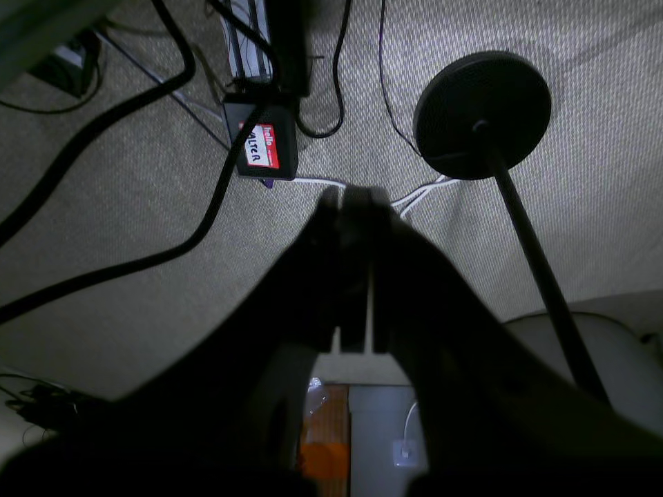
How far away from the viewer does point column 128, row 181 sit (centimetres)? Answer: About 73.8 centimetres.
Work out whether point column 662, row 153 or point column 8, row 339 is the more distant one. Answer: Point column 8, row 339 is further away.
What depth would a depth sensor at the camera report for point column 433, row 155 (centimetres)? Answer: It's about 63.5 centimetres away.
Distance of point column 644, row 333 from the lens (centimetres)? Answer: About 105.0 centimetres.
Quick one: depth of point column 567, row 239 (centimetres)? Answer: 78.9 centimetres from the camera.
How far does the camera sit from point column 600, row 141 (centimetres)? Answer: The camera is 61.5 centimetres from point column 600, row 141.
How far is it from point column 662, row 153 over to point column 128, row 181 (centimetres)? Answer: 97.1 centimetres or so.
